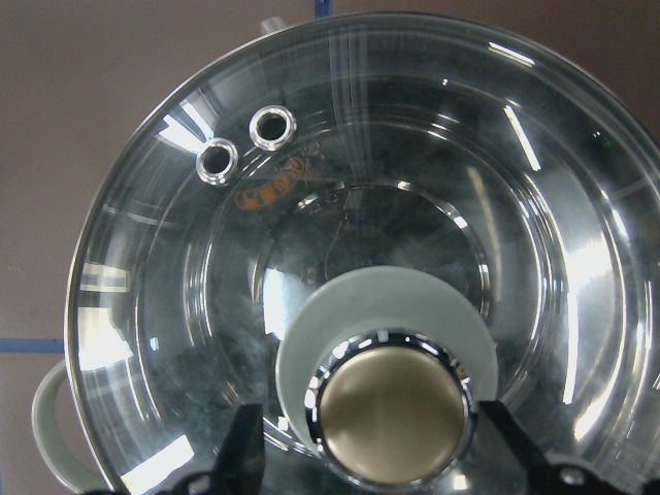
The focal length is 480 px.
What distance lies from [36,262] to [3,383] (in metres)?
0.092

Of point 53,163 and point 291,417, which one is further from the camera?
point 53,163

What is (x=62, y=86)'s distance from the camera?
0.308 meters

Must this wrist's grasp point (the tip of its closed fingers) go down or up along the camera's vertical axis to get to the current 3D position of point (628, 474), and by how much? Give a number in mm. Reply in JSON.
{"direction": "down", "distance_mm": 31}

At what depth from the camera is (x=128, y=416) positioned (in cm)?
19.7

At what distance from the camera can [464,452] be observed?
0.125 m

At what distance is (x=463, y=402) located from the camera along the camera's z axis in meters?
0.123

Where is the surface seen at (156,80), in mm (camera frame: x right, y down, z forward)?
(-115, -105, 305)

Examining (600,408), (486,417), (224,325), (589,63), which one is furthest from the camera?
(589,63)

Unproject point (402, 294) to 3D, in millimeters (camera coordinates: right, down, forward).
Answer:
(20, 15, 141)

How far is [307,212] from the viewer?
252 millimetres

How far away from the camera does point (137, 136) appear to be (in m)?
0.176

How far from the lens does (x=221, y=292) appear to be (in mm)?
234

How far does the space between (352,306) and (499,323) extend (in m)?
0.142

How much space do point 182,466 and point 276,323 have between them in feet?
0.267

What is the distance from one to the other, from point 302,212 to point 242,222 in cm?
3.6

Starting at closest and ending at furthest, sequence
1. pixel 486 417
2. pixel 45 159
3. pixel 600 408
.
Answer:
pixel 486 417, pixel 600 408, pixel 45 159

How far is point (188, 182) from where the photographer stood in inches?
7.70

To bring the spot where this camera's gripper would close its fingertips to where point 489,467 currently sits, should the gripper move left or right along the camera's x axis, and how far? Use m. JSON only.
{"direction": "right", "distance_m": 0.034}

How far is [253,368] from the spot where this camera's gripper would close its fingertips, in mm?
99

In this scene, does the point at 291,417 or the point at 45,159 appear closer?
the point at 291,417

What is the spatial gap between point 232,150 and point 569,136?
0.433 ft

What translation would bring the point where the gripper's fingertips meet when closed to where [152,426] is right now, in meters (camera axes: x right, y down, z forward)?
(-0.089, 0.017, 0.043)

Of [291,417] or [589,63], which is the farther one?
[589,63]

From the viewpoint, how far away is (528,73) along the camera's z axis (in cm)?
17.2

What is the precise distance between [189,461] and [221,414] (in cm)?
2.5

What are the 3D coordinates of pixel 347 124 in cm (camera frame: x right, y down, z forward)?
(0.5, -5.4, 21.5)
